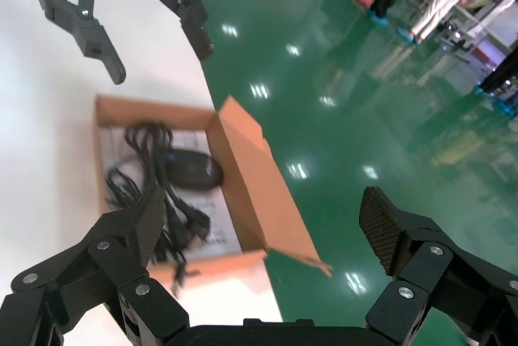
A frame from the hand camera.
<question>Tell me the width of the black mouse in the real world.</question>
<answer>~7.8 cm</answer>
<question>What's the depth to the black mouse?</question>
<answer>~42.4 cm</answer>
